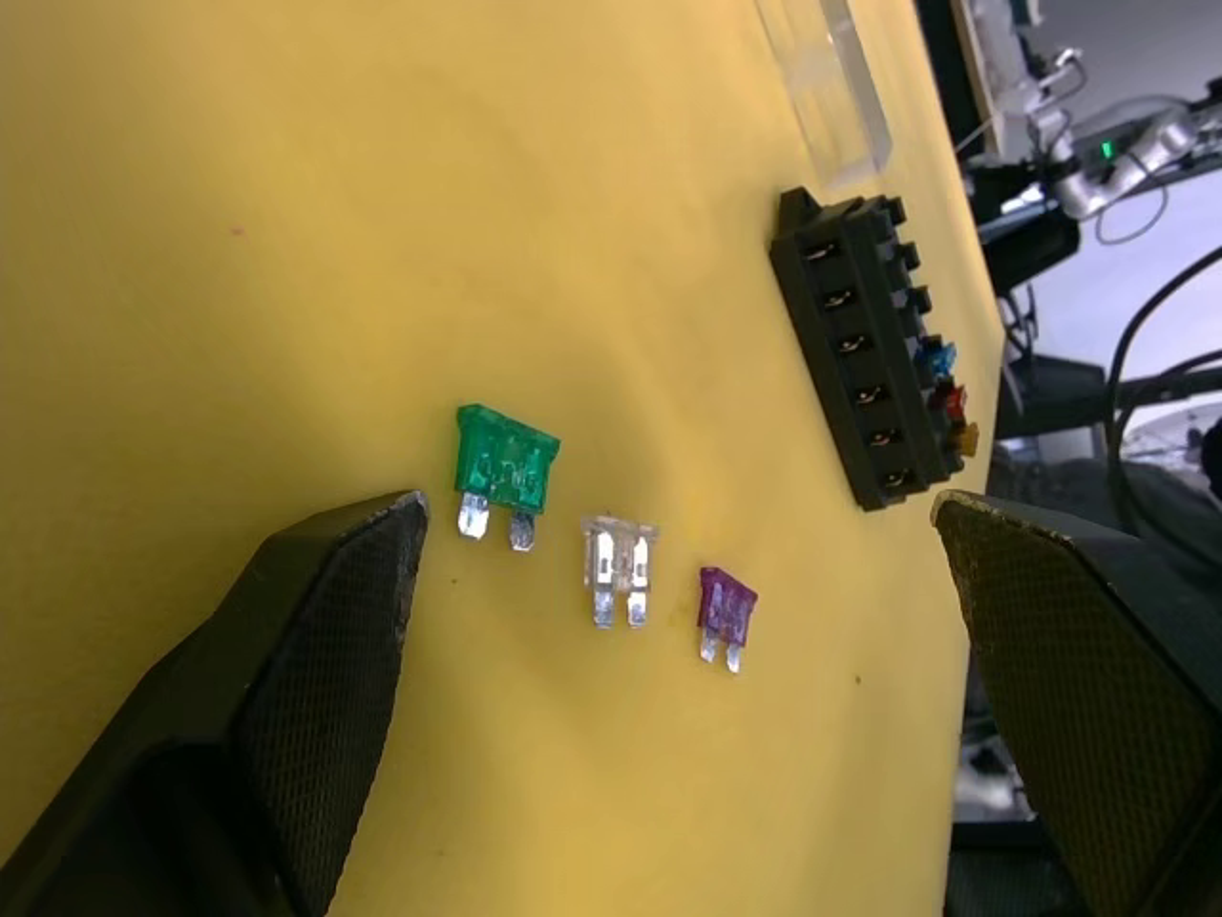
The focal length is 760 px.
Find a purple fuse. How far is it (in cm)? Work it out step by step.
Pixel: (726, 606)
Edges: (728, 574), (728, 671)
Size in pixels = 671 - 574 = 97 px
Physical size ≈ 2.0 cm
Distance from the camera = focal length × physical size / size in pixels = 760 × 2.0 / 97 = 15.7 cm
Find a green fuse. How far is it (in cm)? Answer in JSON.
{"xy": [506, 469], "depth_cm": 11.2}
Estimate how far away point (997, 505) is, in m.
0.091
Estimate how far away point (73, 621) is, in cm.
7.0
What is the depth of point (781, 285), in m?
0.223
